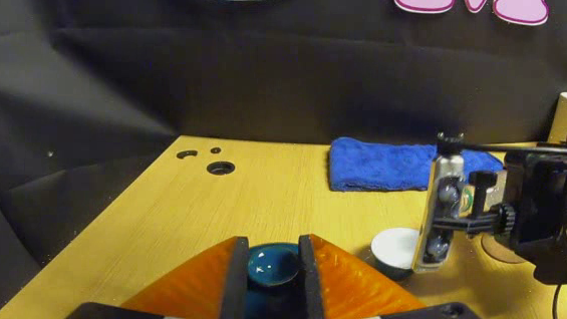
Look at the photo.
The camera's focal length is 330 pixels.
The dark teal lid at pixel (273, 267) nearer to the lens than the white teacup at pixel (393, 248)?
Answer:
yes
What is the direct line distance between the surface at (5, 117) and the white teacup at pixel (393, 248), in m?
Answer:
about 0.729 meters
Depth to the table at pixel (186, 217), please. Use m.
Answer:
about 0.467 meters
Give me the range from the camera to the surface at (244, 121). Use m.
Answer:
about 0.680 meters
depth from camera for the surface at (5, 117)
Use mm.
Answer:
about 472 millimeters
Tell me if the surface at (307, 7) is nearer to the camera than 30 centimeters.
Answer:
no
